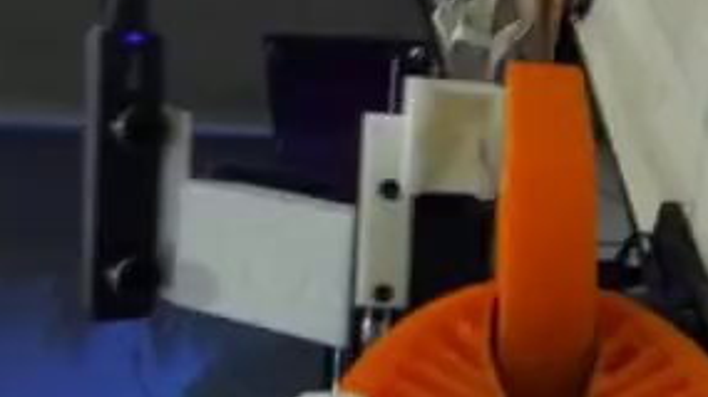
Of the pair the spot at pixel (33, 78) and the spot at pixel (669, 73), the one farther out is the spot at pixel (33, 78).
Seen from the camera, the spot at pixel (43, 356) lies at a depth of 3105 millimetres.
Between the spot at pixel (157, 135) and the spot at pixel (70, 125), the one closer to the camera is the spot at pixel (157, 135).
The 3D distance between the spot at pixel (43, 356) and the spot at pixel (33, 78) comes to 1279 millimetres.
